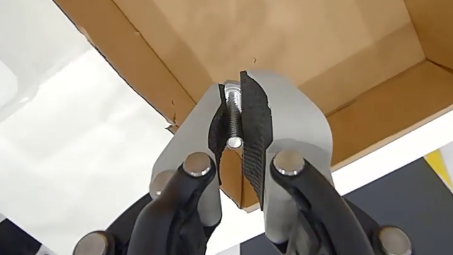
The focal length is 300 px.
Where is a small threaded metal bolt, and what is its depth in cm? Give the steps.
Pixel: (232, 103)
Endpoints: (232, 80), (235, 148)
Size in the image = √((235 - 232)² + (148 - 80)²) = 68 px
Actual size ≈ 2.9 cm
Distance = focal length × actual size / size in the image = 300 × 2.9 / 68 = 12.8 cm
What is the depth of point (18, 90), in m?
0.272
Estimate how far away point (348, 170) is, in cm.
32.5
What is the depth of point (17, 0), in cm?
23.5
